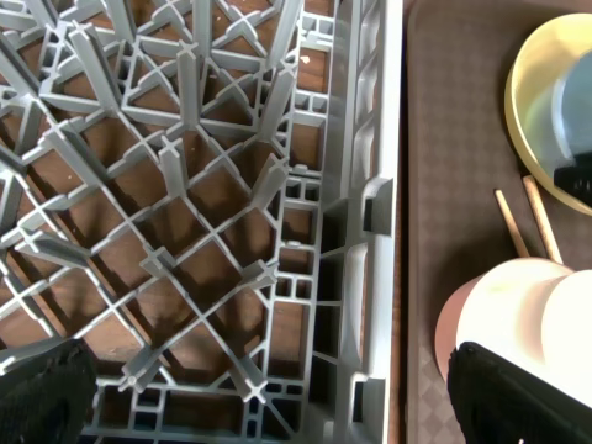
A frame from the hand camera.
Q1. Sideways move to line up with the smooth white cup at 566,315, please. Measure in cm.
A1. right: 15.8 centimetres

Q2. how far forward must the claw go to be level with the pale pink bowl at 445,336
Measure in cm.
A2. 13.6 centimetres

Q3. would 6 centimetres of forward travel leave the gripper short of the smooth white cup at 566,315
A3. yes

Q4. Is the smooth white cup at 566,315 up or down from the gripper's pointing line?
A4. down

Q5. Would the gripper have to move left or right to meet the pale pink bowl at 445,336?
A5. right

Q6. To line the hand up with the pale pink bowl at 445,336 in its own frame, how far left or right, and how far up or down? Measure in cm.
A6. right: 12.0 centimetres / down: 11.3 centimetres

